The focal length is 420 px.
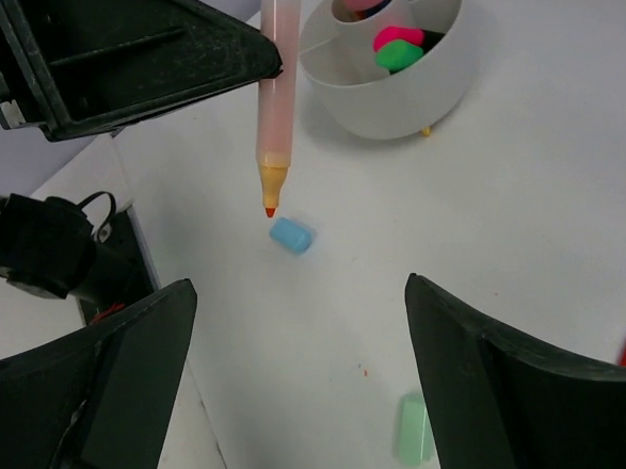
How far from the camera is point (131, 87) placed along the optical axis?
0.16 meters

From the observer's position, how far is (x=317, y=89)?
36.9 cm

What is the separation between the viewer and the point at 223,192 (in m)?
0.49

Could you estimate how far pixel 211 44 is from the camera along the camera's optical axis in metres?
0.15

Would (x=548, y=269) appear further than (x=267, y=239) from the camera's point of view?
No

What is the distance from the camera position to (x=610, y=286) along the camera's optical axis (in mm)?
280

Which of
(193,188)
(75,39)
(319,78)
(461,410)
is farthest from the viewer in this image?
(193,188)

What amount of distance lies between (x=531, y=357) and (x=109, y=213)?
576 mm

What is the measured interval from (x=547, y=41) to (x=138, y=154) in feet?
1.69

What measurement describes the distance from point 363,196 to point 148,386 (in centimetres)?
31.3

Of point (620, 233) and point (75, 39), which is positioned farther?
point (620, 233)

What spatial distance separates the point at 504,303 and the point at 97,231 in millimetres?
488

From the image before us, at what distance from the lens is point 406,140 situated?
15.83 inches

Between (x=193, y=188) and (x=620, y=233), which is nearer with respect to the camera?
(x=620, y=233)

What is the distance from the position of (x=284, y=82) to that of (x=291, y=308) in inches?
9.90

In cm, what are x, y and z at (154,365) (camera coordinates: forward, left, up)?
(11.0, 4.2, -3.4)

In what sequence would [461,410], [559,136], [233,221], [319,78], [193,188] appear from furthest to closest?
[193,188], [233,221], [319,78], [559,136], [461,410]

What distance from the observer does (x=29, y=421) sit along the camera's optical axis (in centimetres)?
6.3

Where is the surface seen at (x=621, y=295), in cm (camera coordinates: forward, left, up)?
(27.5, -20.4, -4.1)

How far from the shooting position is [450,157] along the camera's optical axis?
0.37 m

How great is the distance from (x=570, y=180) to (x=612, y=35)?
0.14 meters

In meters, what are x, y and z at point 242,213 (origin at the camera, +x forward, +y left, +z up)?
(0.458, 0.076, 0.023)

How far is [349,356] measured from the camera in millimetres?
340
